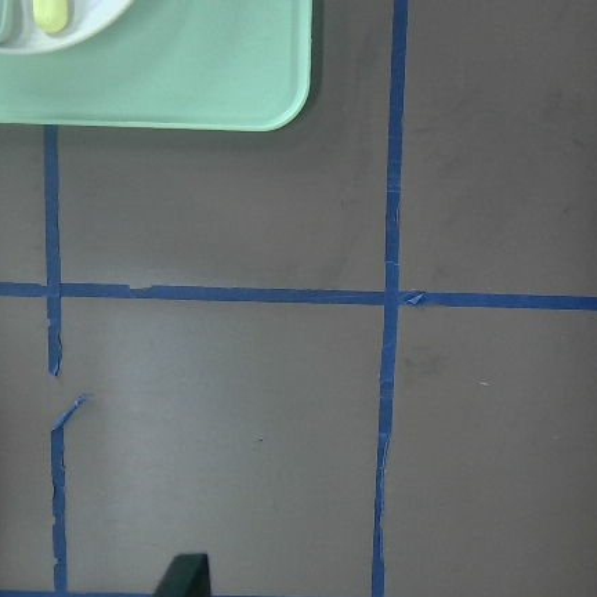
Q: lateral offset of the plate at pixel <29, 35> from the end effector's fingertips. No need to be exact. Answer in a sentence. The arm's lateral step to align the jaws with the plate at pixel <29, 35> is 24 centimetres to the left.
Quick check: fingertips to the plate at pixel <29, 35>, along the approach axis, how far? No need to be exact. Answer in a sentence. Only counting the approach direction, the plate at pixel <29, 35> is forward of the fingertip plane by 30 centimetres.
